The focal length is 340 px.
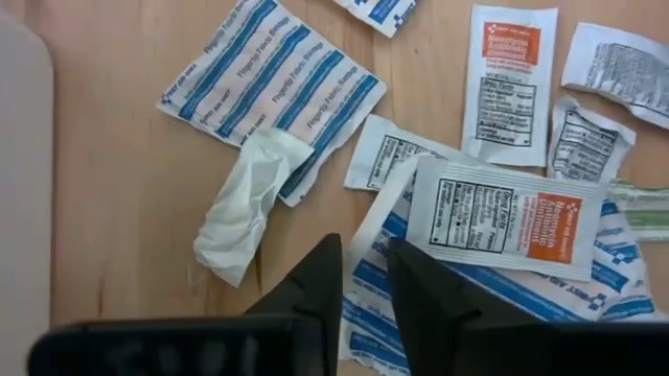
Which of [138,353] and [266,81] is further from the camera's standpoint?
[266,81]

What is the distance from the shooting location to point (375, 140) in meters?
0.127

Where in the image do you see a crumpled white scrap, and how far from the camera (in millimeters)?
(246, 209), 121 millimeters

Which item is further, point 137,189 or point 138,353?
point 137,189

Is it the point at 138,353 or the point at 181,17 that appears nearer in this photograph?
the point at 138,353

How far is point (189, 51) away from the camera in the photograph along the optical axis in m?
0.128

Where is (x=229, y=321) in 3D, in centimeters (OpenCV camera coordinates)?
(-1.2, 1.4, 3.7)

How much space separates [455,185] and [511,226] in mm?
25

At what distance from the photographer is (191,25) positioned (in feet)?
0.425

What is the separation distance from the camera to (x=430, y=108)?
12.9 centimetres

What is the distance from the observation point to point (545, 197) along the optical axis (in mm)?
124

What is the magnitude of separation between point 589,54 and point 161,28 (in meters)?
0.168

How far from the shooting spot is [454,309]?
62mm

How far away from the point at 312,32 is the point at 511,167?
9.1 cm

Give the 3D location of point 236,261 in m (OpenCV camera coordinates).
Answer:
(-0.035, 0.025, 0.119)

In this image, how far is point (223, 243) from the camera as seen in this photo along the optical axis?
4.70 inches

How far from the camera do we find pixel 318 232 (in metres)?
0.124

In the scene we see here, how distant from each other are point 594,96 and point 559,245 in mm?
61
